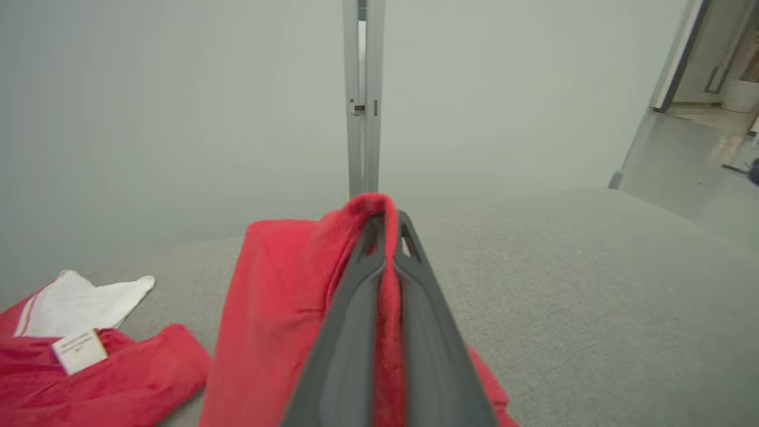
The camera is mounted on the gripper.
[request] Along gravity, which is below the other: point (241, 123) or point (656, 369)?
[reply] Point (656, 369).
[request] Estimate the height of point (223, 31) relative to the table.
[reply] 250 mm.
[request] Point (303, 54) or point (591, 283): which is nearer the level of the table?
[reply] Point (591, 283).
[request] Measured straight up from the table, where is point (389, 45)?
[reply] 236 mm.
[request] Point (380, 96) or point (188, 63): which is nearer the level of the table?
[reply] Point (380, 96).
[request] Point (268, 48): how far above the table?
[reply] 222 mm.
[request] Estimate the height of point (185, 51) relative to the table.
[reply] 214 mm.
